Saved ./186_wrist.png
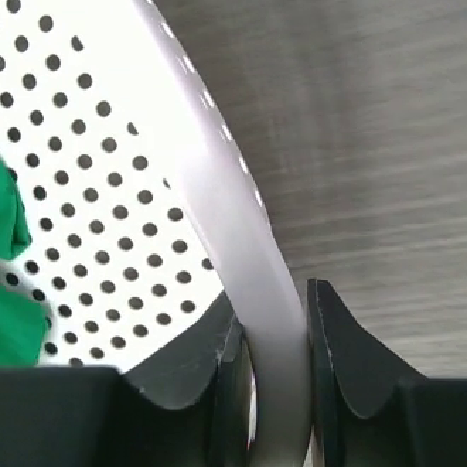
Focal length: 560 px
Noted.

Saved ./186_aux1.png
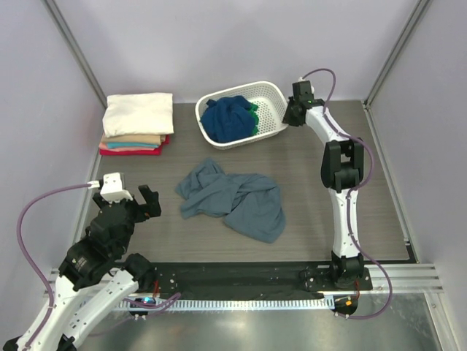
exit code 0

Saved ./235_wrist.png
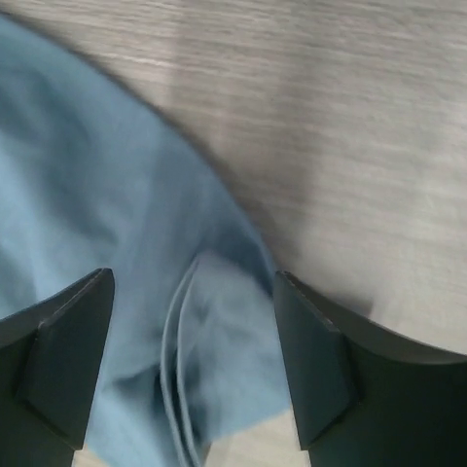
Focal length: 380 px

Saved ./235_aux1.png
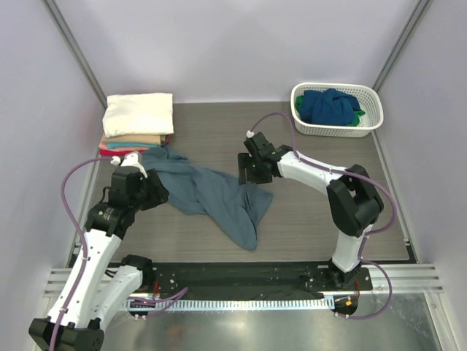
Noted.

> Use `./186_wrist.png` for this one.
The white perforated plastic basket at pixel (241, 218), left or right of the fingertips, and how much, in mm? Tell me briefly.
Just about 6 mm to the left.
